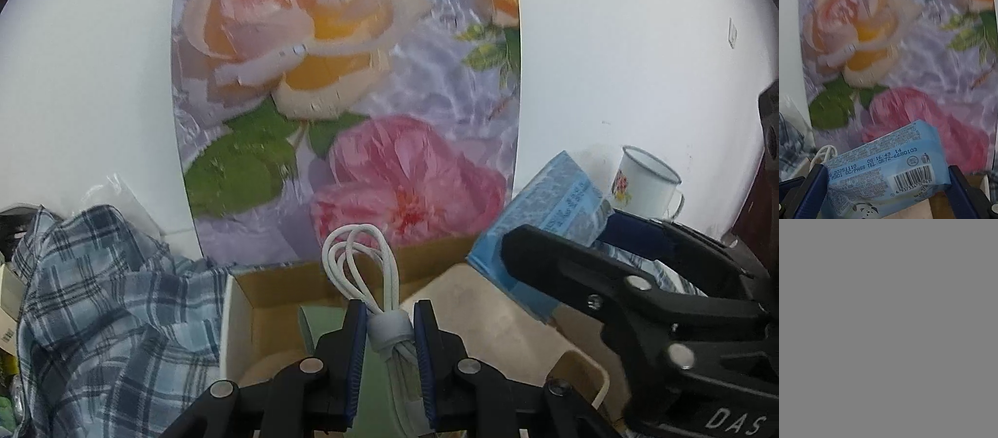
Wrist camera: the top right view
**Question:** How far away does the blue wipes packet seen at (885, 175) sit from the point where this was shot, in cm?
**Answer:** 9.9cm.

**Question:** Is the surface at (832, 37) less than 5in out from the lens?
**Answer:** No.

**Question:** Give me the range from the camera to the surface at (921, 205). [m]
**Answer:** 0.186m.

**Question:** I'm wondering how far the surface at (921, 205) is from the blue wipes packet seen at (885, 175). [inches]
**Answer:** 4.4in.

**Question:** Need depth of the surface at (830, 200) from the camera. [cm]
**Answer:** 10.7cm.

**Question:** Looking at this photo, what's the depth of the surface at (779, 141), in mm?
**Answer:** 348mm.

